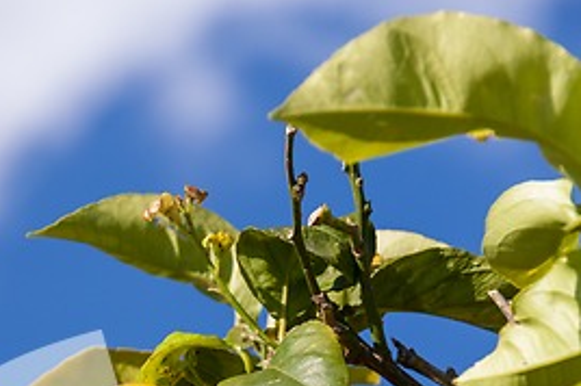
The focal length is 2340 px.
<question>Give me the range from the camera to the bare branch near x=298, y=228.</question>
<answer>39.5 in</answer>
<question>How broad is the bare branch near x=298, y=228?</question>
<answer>0.2 in</answer>
